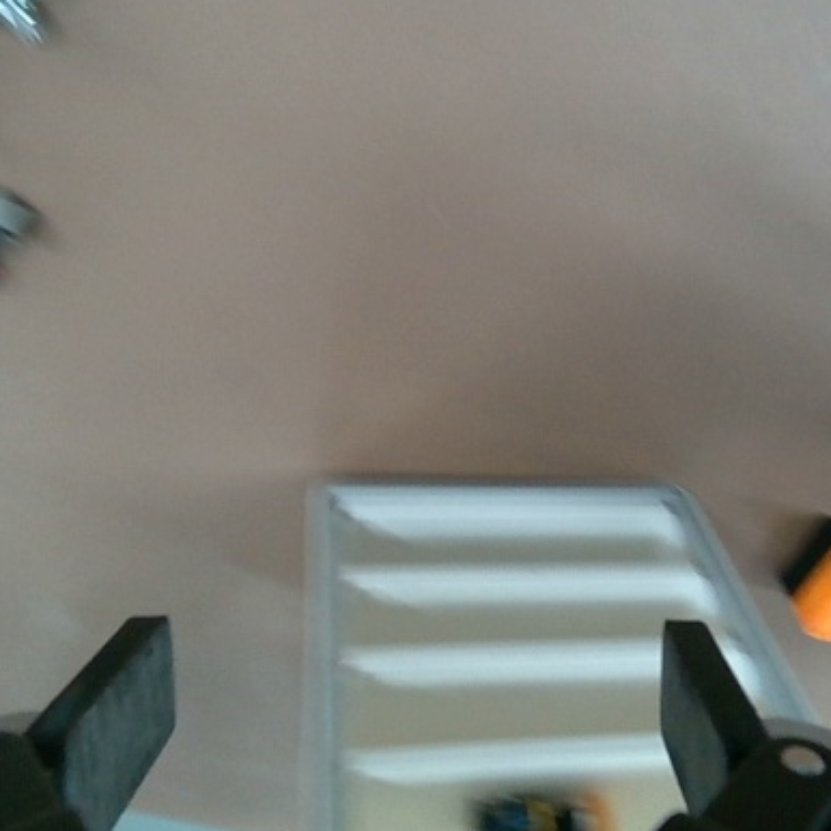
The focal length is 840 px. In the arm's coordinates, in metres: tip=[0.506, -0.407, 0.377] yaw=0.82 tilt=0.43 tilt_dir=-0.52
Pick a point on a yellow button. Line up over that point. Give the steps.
Yellow button: at (532, 821)
Going straight down, the gripper lands at: (382, 147)
Offset right in the picture: about 0.057 m
Offset up in the picture: about -0.309 m
Picture right, in the arm's axes = (cos(yaw), sin(yaw)) = (cos(0.82), sin(0.82)) = (0.682, 0.731)
Picture up, in the arm's axes = (-sin(yaw), cos(yaw)) = (-0.731, 0.682)
Move = offset right * picture right + offset up * picture up = 0.057 * (0.682, 0.731) + (-0.309) * (-0.731, 0.682) = (0.265, -0.169) m
Goal = tip + move = (0.506, -0.407) + (0.265, -0.169) = (0.771, -0.576) m
Distance to move = sqrt(0.265^2 + (-0.169)^2) = 0.314 m
Lined up before the move (within 0.02 m)? 0.314 >= 0.02, so no
